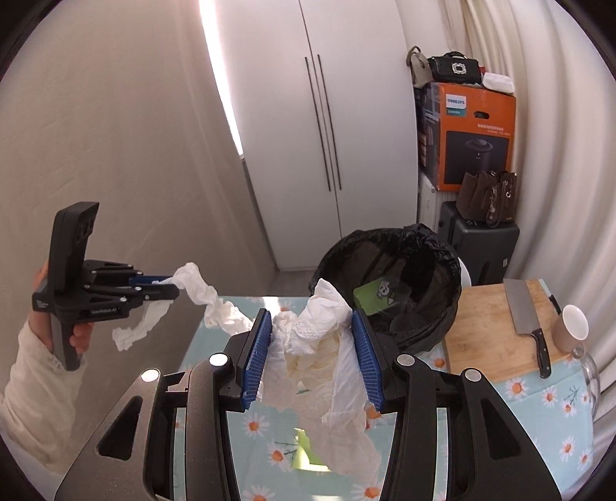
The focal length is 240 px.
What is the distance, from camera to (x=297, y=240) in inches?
64.13

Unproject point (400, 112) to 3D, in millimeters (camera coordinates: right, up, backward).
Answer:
(493, 755, -1006)

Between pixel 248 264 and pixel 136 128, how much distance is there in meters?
0.949

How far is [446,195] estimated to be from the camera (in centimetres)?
103.1

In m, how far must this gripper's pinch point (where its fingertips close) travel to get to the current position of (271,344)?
0.028

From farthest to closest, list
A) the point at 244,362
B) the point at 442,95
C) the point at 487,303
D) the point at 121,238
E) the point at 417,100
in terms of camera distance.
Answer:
1. the point at 417,100
2. the point at 442,95
3. the point at 121,238
4. the point at 487,303
5. the point at 244,362

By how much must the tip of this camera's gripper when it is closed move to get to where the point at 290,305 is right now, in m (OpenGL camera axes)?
(-0.043, -0.085, -0.452)

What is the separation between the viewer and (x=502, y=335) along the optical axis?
356 millimetres

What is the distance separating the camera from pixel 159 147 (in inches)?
25.64

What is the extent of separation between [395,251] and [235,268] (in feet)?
3.023

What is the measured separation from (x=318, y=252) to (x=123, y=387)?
1.424m

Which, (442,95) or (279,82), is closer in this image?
(442,95)

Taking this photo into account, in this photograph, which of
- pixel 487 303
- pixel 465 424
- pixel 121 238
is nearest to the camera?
pixel 465 424

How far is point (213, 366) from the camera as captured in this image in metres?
0.071

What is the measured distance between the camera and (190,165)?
828 millimetres

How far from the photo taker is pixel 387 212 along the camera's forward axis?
1.397 m

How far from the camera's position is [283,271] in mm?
1835

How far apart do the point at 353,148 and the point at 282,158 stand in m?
0.407

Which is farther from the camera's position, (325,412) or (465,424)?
(325,412)

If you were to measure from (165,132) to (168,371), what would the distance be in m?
0.856

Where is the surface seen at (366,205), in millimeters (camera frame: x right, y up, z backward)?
(363, 308, -1388)

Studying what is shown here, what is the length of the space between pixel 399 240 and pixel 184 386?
435 mm

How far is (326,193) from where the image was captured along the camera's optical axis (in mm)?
1374

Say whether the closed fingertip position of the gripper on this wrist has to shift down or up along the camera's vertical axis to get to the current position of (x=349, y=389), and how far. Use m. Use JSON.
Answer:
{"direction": "down", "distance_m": 0.024}

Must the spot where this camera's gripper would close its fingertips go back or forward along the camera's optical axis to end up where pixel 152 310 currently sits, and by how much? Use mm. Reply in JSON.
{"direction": "forward", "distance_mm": 106}

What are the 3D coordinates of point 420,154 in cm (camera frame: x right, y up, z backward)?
(66.1, 59.0, -117.5)

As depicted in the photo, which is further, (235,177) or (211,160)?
(235,177)
